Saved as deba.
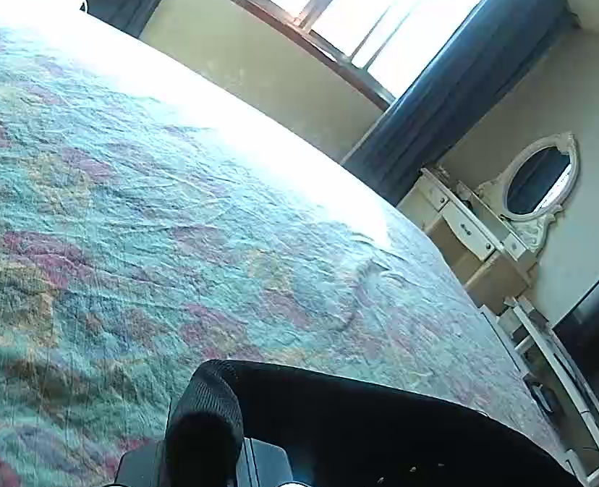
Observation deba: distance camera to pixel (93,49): 86.9cm
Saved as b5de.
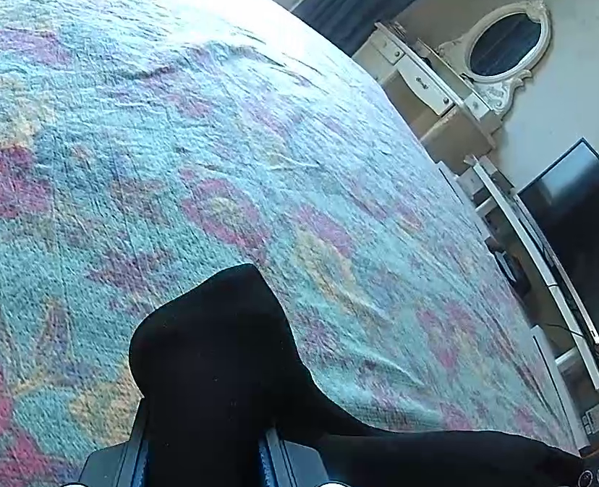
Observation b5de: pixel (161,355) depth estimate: 11.1cm
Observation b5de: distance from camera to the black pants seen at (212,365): 11.0cm
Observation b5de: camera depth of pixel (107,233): 19.2cm
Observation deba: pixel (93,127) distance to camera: 53.7cm
